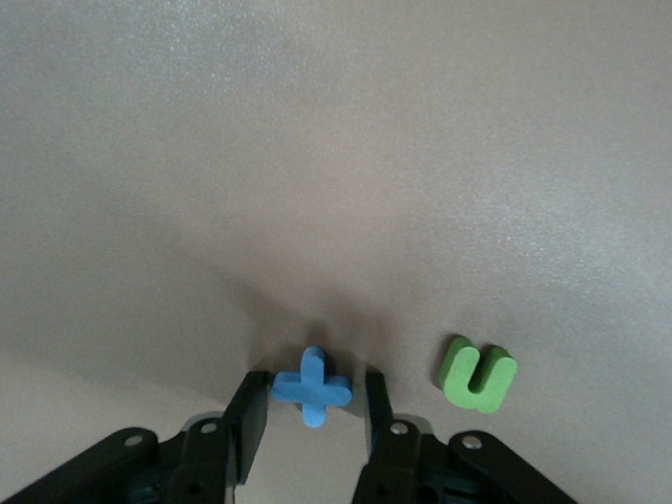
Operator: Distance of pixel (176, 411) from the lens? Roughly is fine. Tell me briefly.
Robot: That's 16 cm.
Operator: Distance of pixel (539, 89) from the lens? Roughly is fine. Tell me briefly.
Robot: That's 13 cm.
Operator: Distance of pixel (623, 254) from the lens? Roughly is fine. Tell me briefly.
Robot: That's 14 cm.
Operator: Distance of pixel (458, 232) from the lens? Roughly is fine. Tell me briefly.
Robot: That's 14 cm.
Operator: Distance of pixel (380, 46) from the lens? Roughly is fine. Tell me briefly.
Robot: That's 12 cm.
